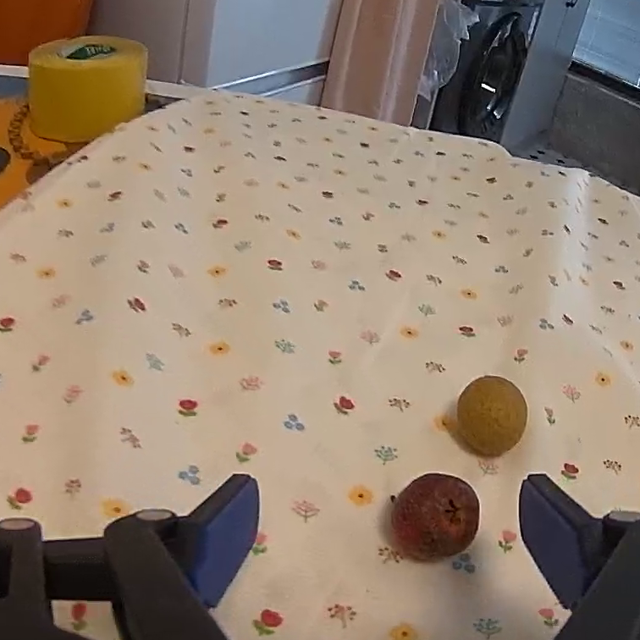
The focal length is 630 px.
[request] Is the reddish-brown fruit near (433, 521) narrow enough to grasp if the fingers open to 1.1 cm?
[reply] Nope
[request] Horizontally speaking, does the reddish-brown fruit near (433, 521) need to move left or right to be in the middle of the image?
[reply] Left
